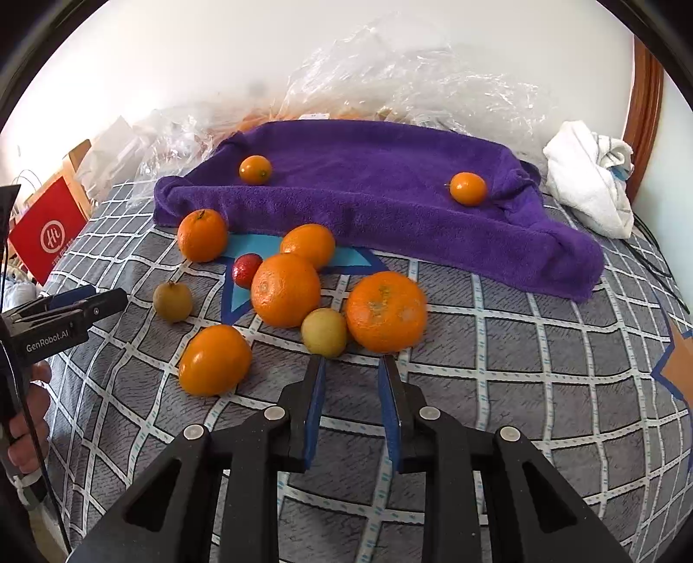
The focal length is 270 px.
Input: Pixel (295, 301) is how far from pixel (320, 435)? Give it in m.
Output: 0.064 m.
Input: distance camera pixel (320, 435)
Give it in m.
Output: 0.107 m.
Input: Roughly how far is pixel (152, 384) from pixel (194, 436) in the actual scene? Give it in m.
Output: 0.093 m.
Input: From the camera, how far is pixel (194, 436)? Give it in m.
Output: 0.059 m.
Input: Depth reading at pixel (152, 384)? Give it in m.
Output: 0.118 m.
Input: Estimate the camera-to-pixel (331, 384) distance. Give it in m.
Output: 0.124 m.
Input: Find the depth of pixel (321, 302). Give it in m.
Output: 0.157 m.
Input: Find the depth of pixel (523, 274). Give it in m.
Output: 0.151 m.
